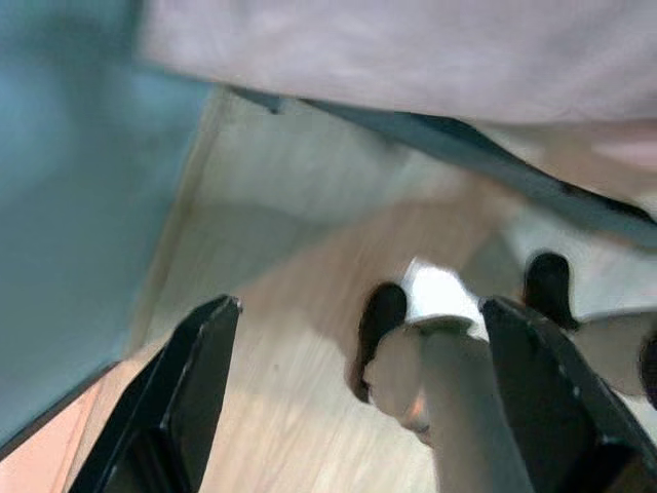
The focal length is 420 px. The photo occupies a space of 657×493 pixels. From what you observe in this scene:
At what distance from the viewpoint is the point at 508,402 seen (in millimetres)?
94

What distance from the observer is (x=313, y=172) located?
655 mm

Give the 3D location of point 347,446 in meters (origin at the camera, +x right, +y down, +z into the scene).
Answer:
(0.025, 0.326, 0.667)

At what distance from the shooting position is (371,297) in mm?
663

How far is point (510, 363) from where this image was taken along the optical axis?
9.5 centimetres

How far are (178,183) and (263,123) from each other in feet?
0.518

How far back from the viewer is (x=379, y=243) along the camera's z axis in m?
0.659

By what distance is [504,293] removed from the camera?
0.661 metres

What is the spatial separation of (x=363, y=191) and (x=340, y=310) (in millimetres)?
191

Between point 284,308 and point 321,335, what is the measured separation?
0.237ft

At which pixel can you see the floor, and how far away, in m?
(278, 410), 0.666 m

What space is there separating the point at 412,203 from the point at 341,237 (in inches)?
4.83

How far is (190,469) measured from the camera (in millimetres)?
74

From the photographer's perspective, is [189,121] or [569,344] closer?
[569,344]

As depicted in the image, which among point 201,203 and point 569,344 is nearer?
point 569,344

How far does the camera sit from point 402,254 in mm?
657

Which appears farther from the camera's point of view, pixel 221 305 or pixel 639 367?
pixel 639 367

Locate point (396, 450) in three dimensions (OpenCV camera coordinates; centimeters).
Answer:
(10.4, 33.2, 66.7)
